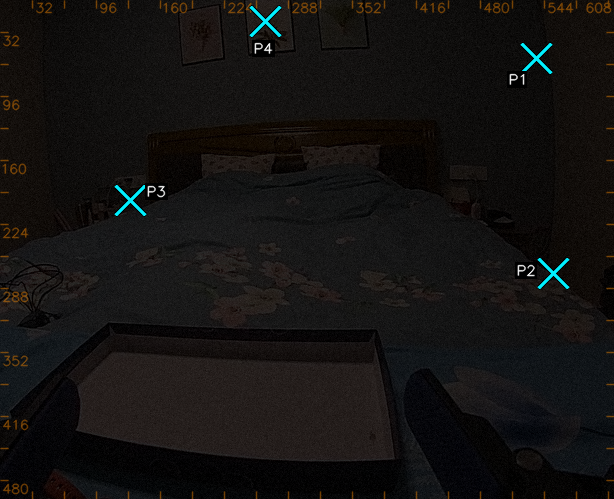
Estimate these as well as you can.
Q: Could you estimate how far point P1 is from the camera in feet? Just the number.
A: 6.9
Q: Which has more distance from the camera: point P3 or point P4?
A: point P3
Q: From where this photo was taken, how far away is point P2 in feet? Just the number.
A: 7.6
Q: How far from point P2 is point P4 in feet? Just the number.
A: 8.1
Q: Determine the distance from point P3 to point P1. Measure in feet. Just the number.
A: 9.7
